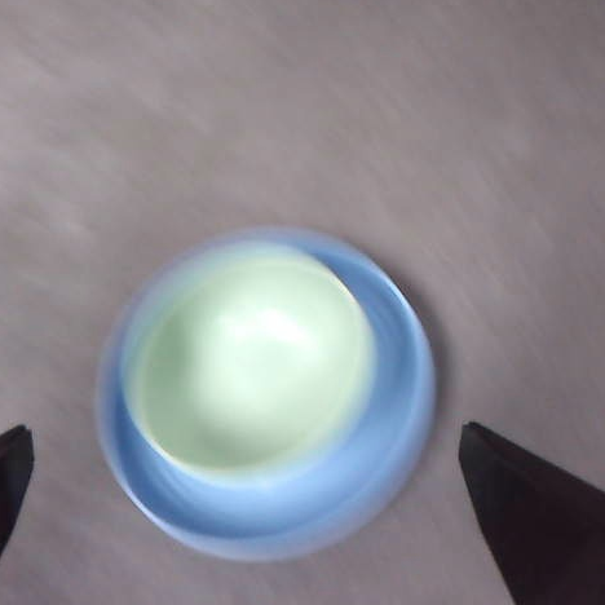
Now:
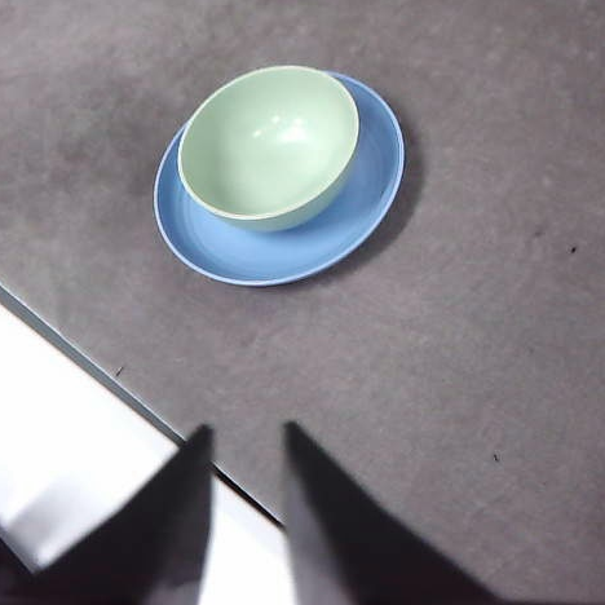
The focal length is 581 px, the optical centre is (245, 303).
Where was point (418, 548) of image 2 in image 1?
on the gripper
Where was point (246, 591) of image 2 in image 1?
out of view
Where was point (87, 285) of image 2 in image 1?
out of view
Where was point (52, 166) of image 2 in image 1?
out of view
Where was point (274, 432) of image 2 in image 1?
out of view
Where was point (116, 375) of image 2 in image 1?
out of view
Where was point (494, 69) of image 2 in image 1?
[299, 180]
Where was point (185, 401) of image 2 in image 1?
out of view
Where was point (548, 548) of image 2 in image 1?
out of view
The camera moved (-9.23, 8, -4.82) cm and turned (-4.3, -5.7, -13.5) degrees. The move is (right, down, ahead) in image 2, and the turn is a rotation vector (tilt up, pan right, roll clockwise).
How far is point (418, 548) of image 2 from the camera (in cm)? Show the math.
In image 1: it moves with the camera, so can't triangulate
Depth ≈ 7.6 cm
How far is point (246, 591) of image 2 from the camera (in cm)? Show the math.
In image 1: out of view, so can't triangulate
Depth ≈ 35.8 cm
